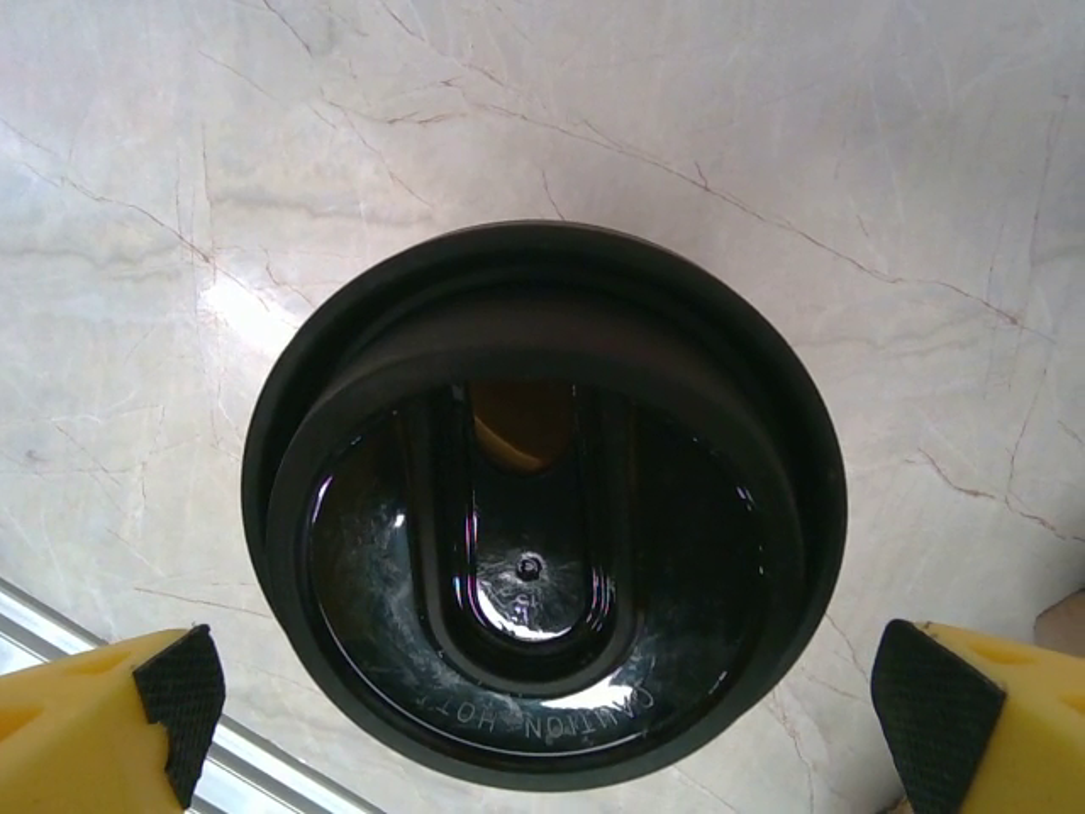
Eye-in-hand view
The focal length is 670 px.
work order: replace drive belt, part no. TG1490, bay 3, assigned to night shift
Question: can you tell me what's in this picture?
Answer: a round, shiny black lid seen from above on a pale marble-look surface, with yellow and black gripper fingers at the bottom corners.

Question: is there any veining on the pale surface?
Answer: yes, thin reddish-brown veins

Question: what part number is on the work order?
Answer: TG1490

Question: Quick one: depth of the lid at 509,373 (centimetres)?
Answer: The distance from the camera to the lid at 509,373 comes out to 7.7cm.

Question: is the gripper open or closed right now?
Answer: it's open

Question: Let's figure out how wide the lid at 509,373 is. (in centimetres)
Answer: The lid at 509,373 has a width of 8.3cm.

